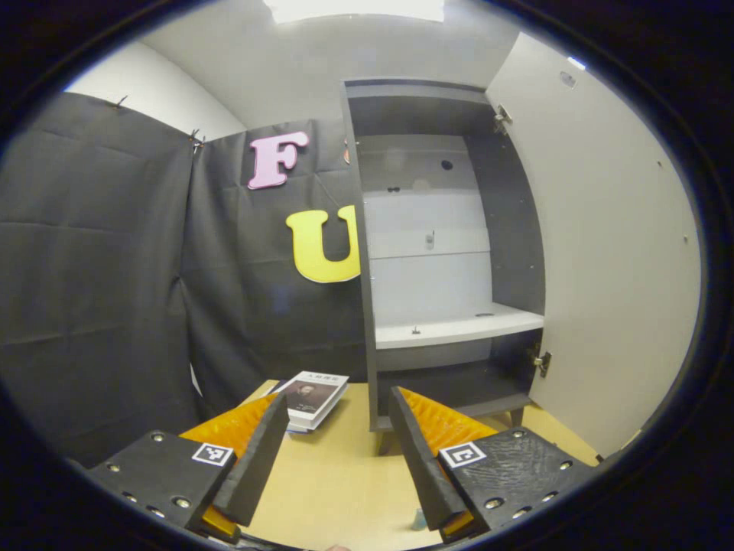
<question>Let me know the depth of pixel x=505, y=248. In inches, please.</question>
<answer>24.2 inches, roughly.</answer>
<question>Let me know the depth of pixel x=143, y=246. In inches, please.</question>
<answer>26.3 inches, roughly.</answer>
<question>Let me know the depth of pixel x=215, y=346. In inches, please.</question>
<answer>36.1 inches, roughly.</answer>
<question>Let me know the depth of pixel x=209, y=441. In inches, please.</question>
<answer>2.7 inches, roughly.</answer>
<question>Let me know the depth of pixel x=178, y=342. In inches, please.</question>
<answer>30.4 inches, roughly.</answer>
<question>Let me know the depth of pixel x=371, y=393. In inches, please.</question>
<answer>16.6 inches, roughly.</answer>
